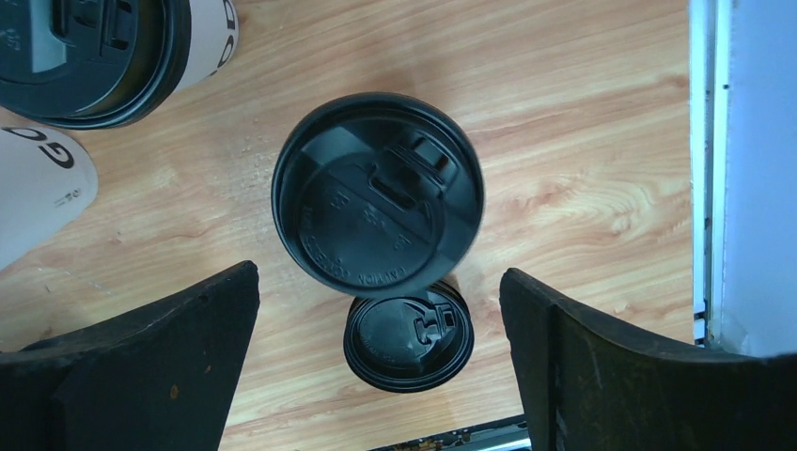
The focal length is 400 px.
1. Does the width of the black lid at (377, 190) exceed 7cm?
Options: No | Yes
Yes
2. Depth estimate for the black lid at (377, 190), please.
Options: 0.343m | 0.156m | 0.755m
0.156m
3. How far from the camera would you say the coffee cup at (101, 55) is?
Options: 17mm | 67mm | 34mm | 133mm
133mm
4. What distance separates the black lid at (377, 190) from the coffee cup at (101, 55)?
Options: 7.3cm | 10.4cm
10.4cm
